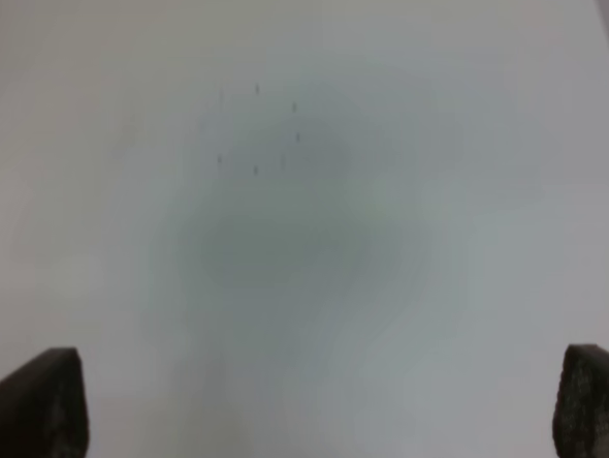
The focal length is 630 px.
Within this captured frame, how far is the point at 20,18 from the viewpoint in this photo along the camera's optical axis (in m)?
0.468

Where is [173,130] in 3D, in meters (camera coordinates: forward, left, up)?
(0.422, 0.087, 0.066)

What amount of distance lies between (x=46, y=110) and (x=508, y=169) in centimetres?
31.1

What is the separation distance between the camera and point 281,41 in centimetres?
46.6

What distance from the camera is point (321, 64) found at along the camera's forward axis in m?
0.457

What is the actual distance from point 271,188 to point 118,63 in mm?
151

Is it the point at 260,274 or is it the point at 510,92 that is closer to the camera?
the point at 260,274

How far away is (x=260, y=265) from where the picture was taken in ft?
1.235

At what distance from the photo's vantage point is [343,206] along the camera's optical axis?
1.310ft

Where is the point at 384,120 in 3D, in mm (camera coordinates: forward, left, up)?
(435, -55, 75)

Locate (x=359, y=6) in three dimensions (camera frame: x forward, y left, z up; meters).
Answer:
(0.487, -0.042, 0.171)

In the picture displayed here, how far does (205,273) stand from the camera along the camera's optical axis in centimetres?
37.2

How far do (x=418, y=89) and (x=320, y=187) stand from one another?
0.111 meters

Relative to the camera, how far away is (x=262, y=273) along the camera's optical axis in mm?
374

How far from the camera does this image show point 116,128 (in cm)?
42.1

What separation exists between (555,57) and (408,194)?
0.564ft

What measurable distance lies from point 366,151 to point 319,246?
8.0 cm

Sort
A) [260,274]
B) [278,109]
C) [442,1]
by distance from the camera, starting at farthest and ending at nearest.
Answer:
[442,1], [278,109], [260,274]

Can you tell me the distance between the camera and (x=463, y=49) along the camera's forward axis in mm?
471

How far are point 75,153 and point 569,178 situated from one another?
12.71 inches

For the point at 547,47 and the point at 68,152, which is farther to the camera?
the point at 547,47

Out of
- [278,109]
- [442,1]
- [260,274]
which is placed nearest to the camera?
[260,274]

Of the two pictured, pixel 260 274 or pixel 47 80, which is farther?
pixel 47 80
